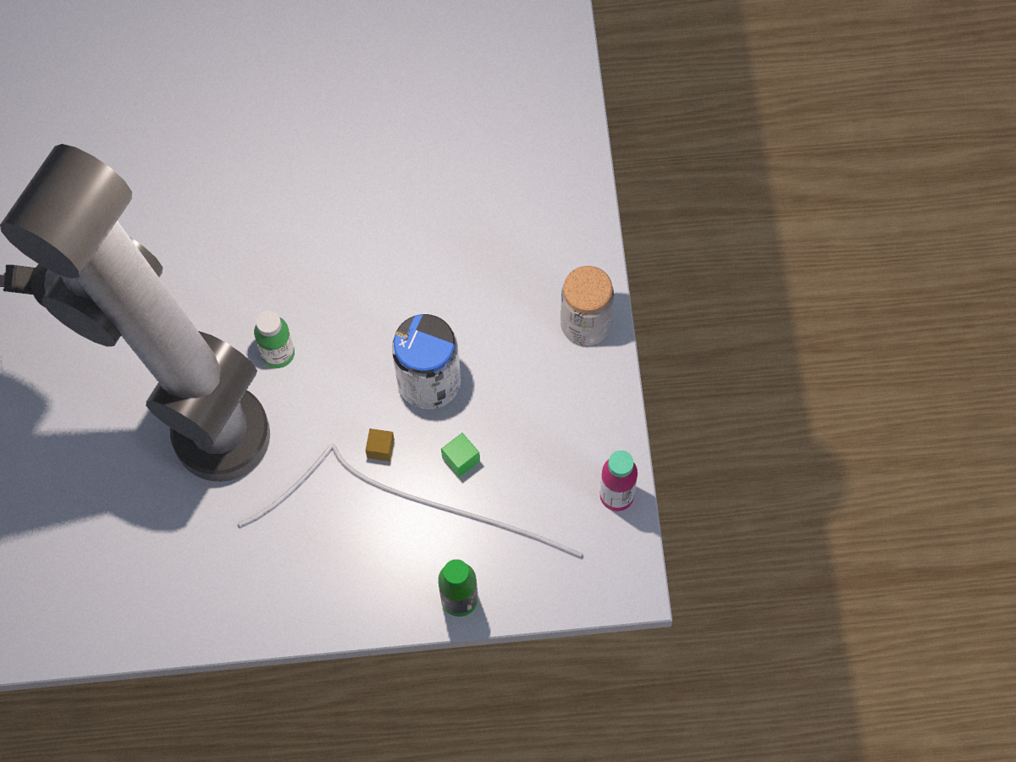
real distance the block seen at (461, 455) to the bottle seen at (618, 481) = 0.2 m
